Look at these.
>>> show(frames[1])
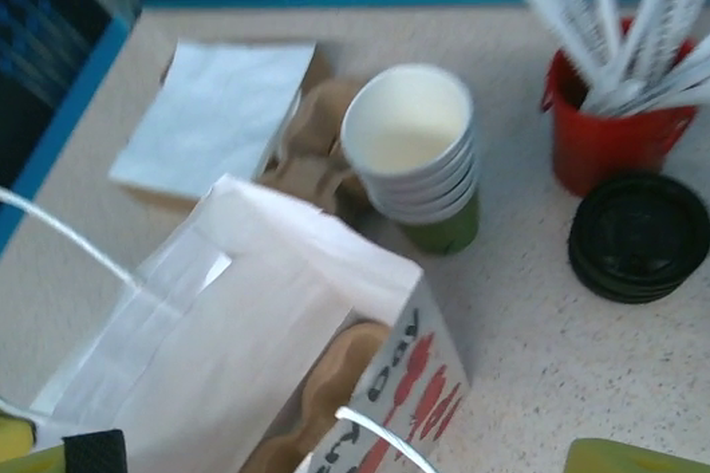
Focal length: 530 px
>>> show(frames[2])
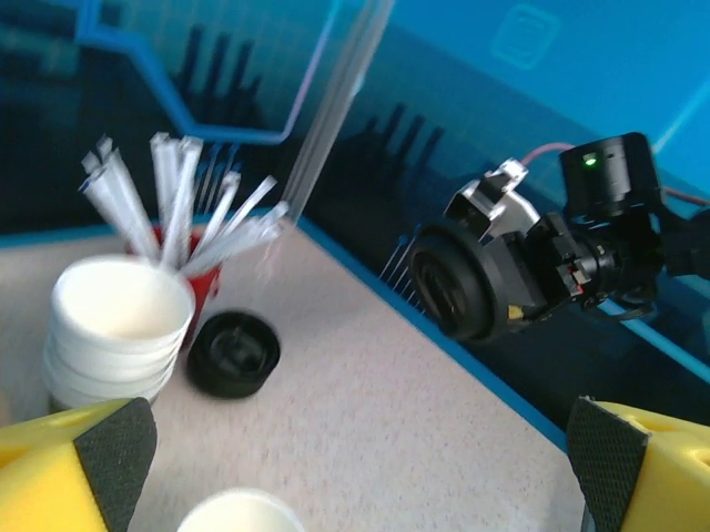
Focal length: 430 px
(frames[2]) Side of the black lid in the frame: left.
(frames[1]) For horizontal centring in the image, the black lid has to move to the left.
